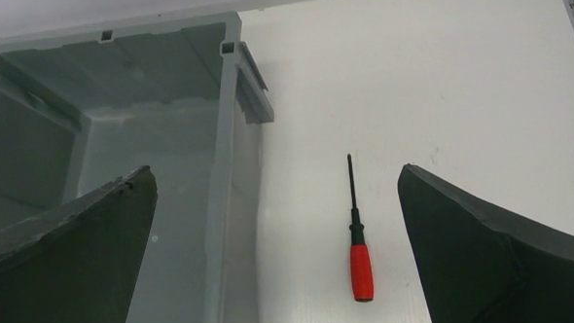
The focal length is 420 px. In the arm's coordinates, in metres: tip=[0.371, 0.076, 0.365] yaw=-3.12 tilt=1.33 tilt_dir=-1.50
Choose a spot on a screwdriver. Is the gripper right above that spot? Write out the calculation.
Screwdriver: pixel (359, 255)
Going straight down, the gripper lands at: (345, 268)
Gap right in the image ≈ 0.016 m
Gap up in the image ≈ 0.012 m
Image right, in the arm's axes = (cos(yaw), sin(yaw)) = (cos(-3.12), sin(-3.12)) = (-1.000, -0.022)
Image up, in the arm's axes = (-sin(yaw), cos(yaw)) = (0.022, -1.000)
Move = gap right * image right + gap up * image up = 0.016 * (-1.000, -0.022) + 0.012 * (0.022, -1.000) = (-0.016, -0.012) m
Goal = tip + move = (0.371, 0.076) + (-0.016, -0.012) = (0.355, 0.064) m
Length of the move = sqrt((-0.016)^2 + (-0.012)^2) = 0.02000 m
Lined up (within 0.02 m)? 0.02000 >= 0.02, so no
